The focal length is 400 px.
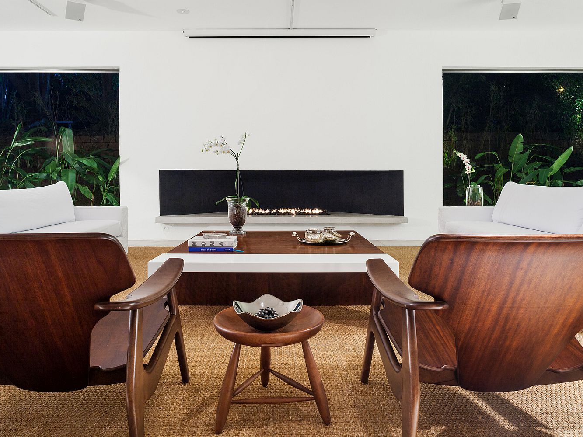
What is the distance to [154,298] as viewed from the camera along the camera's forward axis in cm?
107

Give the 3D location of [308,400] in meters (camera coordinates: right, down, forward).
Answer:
(0.06, 0.62, 1.36)

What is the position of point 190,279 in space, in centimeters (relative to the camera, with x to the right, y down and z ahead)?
(-63, 38, 247)

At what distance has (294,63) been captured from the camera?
16.7 feet

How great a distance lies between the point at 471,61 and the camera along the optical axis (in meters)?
5.13

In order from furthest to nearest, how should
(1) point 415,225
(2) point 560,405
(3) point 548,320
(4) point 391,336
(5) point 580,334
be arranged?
(1) point 415,225
(5) point 580,334
(2) point 560,405
(4) point 391,336
(3) point 548,320

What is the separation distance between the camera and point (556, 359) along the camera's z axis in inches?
45.8

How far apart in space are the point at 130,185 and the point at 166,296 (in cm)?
403

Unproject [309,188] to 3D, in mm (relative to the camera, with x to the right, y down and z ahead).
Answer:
(244, -403, 5382)

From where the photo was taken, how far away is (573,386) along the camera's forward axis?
1.64 metres

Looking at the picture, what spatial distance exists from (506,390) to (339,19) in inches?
179

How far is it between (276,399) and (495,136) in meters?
5.17

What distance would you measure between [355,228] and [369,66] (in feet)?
6.80

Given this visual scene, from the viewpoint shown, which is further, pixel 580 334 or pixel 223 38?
pixel 223 38

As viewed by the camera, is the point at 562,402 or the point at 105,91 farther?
the point at 105,91

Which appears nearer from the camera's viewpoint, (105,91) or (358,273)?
(358,273)

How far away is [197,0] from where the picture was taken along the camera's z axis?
13.7ft

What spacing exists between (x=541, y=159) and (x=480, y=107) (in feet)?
3.60

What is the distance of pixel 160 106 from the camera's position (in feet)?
16.7

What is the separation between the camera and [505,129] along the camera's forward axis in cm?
537

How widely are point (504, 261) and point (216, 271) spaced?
1459mm

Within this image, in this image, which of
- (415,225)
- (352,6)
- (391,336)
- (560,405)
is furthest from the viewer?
(415,225)

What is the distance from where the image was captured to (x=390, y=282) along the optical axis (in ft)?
3.85
